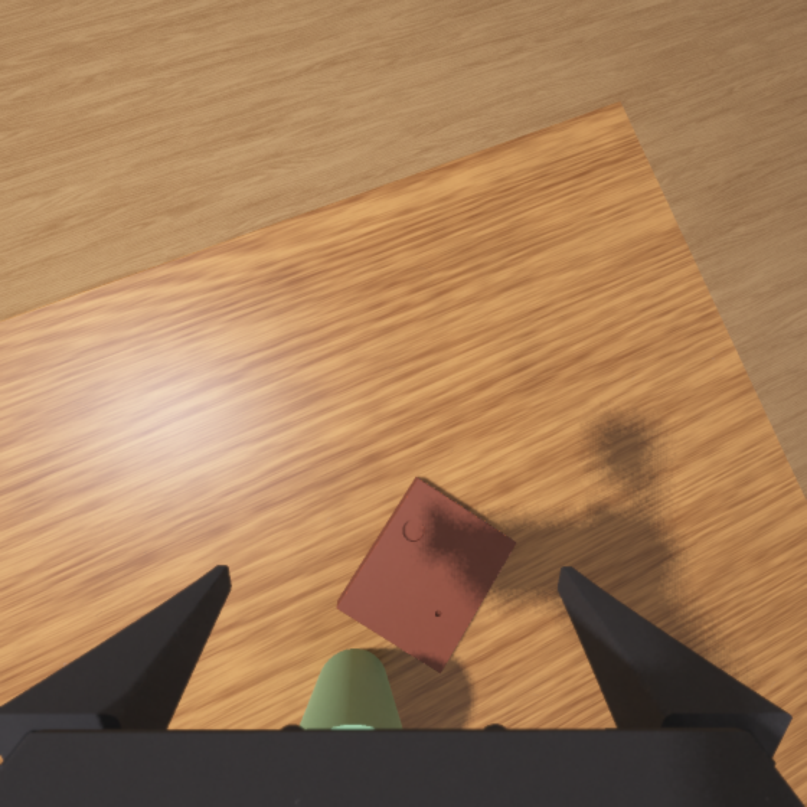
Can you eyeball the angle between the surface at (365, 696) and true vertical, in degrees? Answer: 7 deg
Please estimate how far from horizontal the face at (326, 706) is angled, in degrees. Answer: 83 deg
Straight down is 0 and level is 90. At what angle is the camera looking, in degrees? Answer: 7 deg
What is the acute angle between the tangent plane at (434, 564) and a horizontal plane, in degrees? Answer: 0 deg
